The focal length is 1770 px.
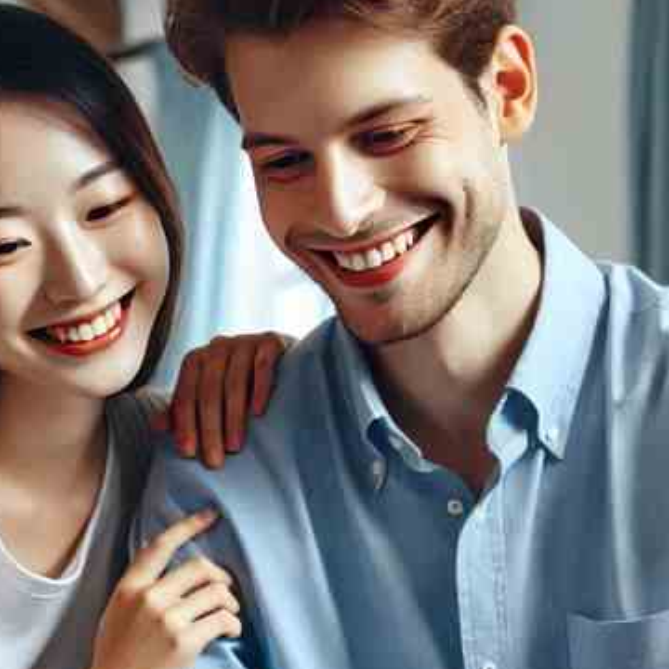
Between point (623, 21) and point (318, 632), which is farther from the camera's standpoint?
point (623, 21)

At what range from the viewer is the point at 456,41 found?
1.51 m

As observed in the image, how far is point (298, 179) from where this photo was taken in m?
1.47

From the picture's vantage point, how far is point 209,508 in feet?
5.11

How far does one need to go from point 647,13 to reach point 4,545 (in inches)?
93.5

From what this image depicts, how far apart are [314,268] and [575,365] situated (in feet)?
0.77

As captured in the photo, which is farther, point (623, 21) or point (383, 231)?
point (623, 21)

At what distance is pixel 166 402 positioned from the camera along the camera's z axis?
1.82 meters

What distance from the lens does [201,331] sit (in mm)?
4650

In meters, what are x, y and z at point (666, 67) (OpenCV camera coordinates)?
(0.66, -0.53, 3.59)

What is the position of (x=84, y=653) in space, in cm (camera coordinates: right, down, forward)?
(-23, 30, 164)

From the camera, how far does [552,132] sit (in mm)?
3923

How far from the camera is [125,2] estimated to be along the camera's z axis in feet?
17.4

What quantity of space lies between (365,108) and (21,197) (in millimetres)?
343

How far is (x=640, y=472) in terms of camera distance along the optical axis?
4.69 feet

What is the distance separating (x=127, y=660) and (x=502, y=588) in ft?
1.04

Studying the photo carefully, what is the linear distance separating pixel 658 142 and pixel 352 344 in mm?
2094

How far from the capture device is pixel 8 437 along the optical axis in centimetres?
168

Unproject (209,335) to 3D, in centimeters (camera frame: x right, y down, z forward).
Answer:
(-33, 0, 464)

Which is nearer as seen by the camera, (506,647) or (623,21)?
(506,647)

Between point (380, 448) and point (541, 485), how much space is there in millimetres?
152
